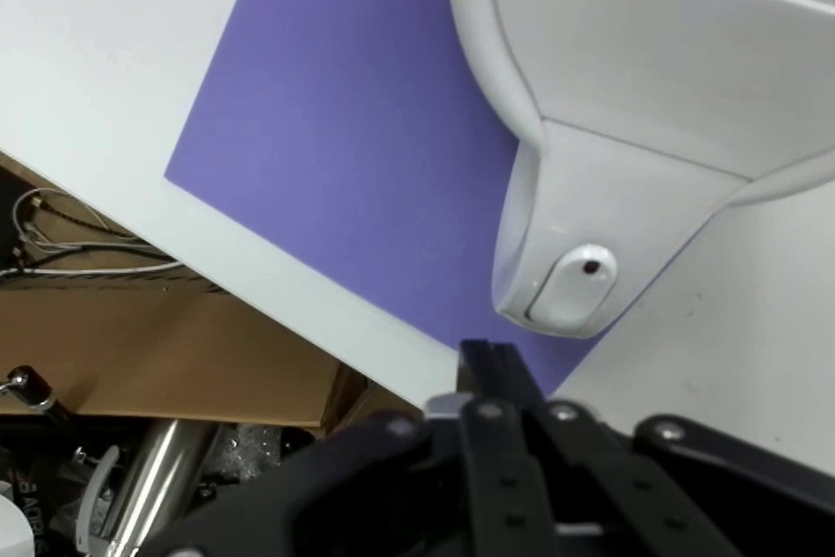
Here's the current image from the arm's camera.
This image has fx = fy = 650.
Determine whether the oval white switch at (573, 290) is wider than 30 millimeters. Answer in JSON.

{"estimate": false}

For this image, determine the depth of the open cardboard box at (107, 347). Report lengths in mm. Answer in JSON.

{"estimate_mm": 867}

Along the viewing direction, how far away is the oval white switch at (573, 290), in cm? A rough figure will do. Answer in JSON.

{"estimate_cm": 17}

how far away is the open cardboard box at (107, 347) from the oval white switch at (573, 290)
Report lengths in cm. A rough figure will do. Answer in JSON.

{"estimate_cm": 81}

